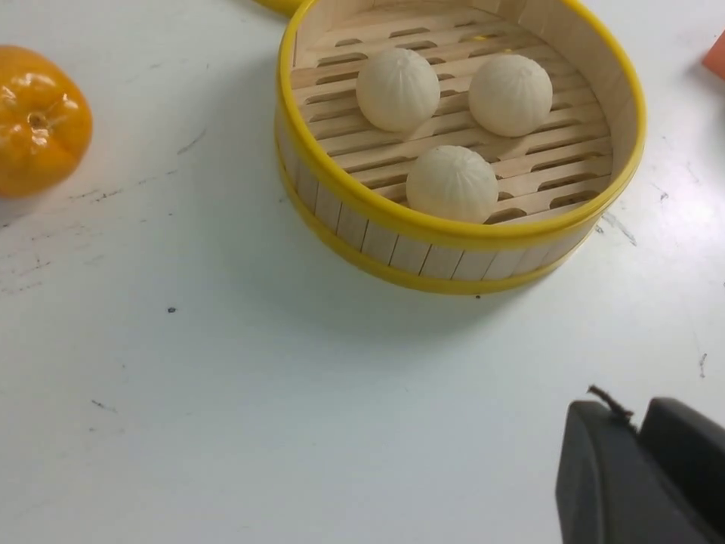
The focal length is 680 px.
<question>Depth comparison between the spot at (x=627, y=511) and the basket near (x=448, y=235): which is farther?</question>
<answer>I think the basket near (x=448, y=235).</answer>
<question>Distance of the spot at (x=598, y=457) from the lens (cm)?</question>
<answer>Maybe 9.7 cm.</answer>
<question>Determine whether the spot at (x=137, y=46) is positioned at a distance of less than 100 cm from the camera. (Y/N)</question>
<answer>Y.</answer>
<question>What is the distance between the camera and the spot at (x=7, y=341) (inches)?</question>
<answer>I'd estimate 14.1 in.</answer>
